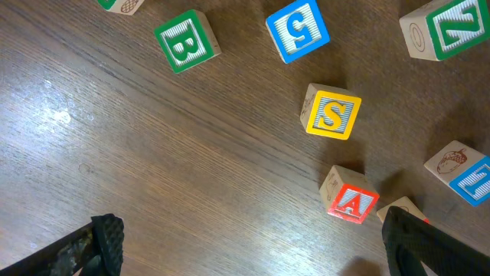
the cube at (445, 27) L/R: right
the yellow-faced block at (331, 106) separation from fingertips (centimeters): 10
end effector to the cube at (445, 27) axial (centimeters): 9
